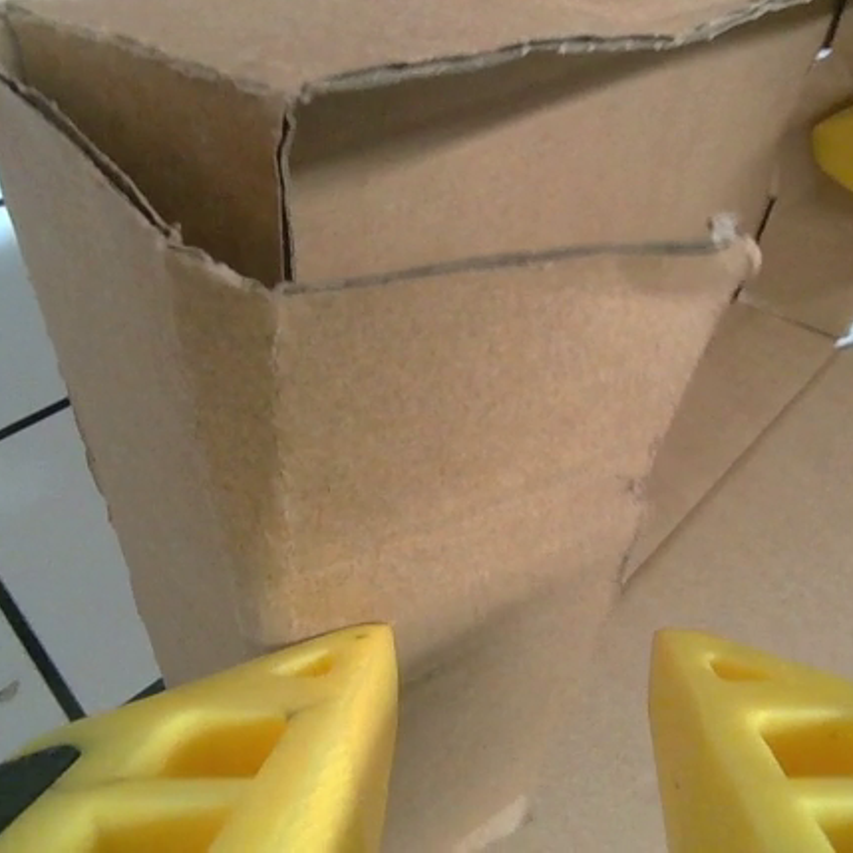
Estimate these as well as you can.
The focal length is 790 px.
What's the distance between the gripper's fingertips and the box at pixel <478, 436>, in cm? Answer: ~2.9cm
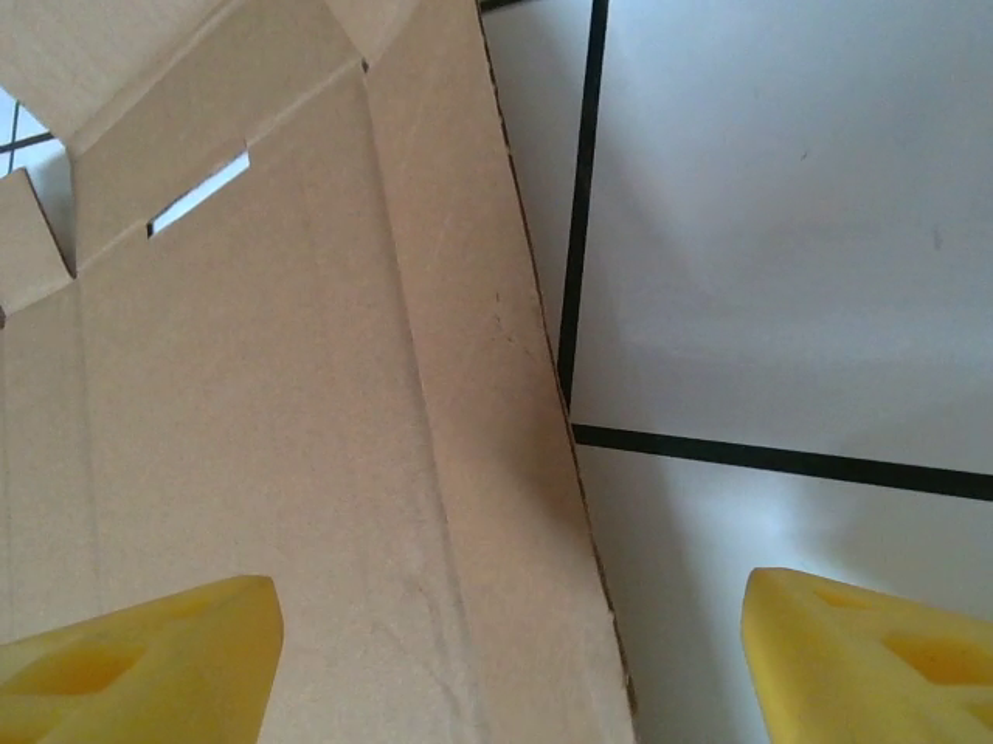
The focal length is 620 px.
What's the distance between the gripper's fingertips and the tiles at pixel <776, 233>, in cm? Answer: ~8.0cm
